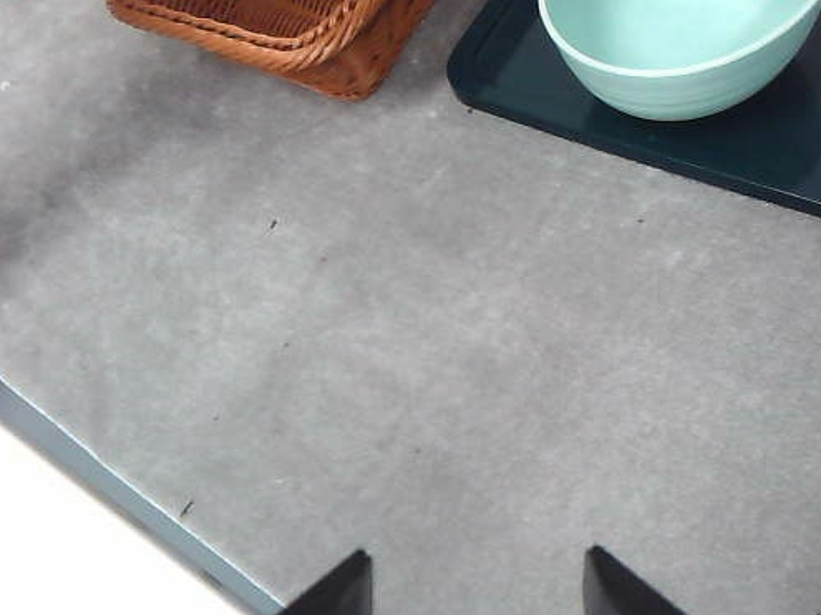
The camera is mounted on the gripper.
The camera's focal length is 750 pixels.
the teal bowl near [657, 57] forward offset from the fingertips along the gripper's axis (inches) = 11
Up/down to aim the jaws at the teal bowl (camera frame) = up
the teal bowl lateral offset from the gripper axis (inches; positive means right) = 3
